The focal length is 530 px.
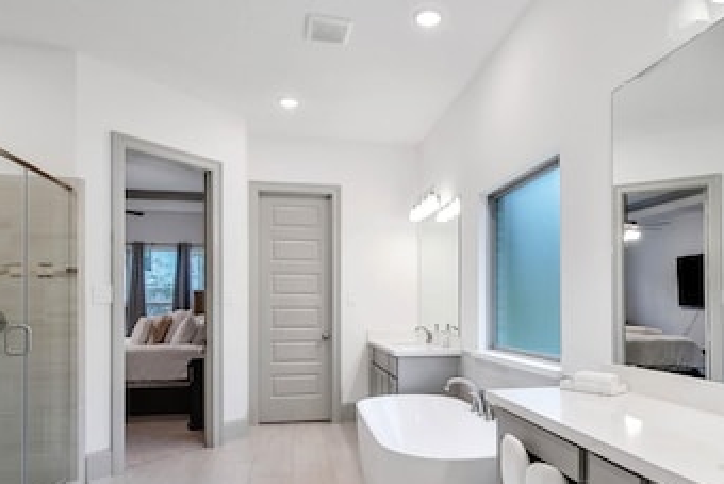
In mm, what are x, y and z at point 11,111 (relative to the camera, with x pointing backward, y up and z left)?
(-3771, 776, 2164)

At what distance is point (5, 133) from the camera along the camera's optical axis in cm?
373

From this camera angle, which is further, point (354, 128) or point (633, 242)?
point (354, 128)

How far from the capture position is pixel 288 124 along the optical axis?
17.1 feet

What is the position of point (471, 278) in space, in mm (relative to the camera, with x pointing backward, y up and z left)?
(-3858, -286, -832)

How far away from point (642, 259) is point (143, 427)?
16.0 ft

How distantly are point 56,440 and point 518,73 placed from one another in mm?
3616

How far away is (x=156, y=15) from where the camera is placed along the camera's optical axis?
11.2 feet

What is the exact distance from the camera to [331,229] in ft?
18.1

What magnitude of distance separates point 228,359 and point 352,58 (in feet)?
8.60

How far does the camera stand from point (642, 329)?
191 cm

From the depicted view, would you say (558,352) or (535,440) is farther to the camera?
(558,352)

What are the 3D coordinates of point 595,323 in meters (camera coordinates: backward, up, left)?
(-2.20, -0.36, -1.03)

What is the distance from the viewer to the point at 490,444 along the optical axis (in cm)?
289

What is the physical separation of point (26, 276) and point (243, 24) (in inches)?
75.7

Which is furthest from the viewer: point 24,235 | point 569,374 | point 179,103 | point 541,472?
point 179,103

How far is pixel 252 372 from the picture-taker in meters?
5.20

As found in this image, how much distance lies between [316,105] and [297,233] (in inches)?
53.1

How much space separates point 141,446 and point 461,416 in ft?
9.01

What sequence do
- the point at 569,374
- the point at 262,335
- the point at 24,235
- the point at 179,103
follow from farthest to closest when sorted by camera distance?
the point at 262,335, the point at 179,103, the point at 24,235, the point at 569,374

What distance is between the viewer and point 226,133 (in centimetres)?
488

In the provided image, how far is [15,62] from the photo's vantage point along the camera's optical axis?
3806 mm

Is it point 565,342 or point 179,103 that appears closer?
point 565,342
